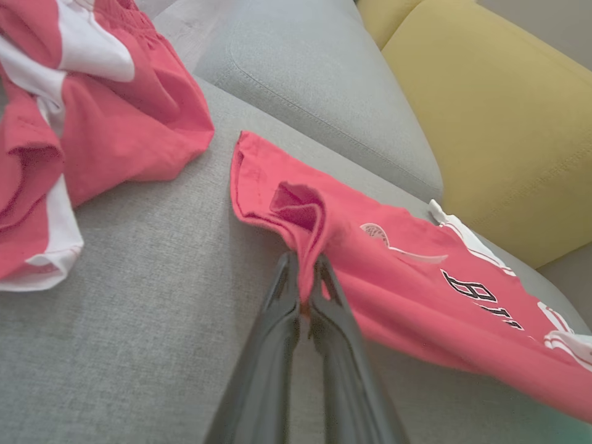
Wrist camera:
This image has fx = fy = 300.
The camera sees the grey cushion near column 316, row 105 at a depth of fifty-three centimetres.
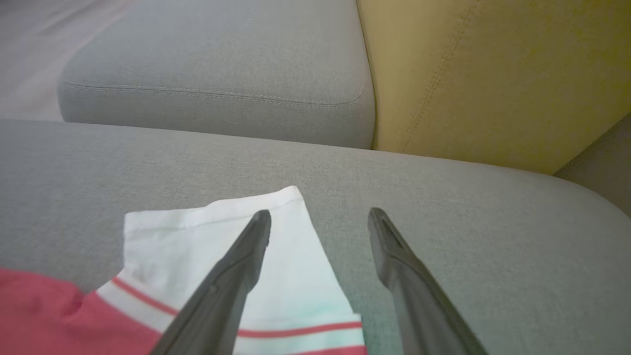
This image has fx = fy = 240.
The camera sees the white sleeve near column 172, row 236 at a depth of eighteen centimetres.
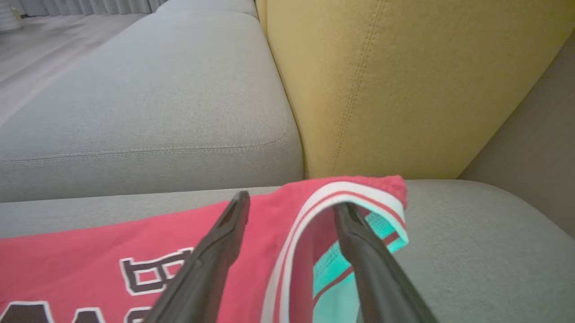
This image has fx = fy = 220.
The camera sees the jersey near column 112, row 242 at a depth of twenty centimetres.
